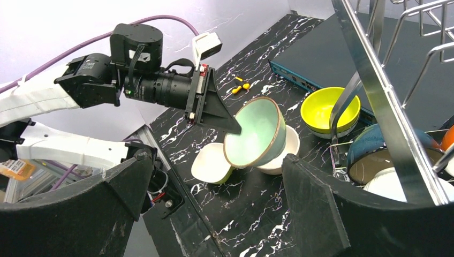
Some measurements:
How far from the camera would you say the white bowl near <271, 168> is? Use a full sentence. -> From the lens, the white bowl near <271, 168> is about 0.460 m away.
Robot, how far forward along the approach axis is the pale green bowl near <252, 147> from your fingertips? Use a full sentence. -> The approach-axis offset between the TCP and the pale green bowl near <252, 147> is 0.144 m.
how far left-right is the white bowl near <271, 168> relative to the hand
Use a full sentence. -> Centering the tool tip on the white bowl near <271, 168> calls for a sideways translation of 0.098 m right.
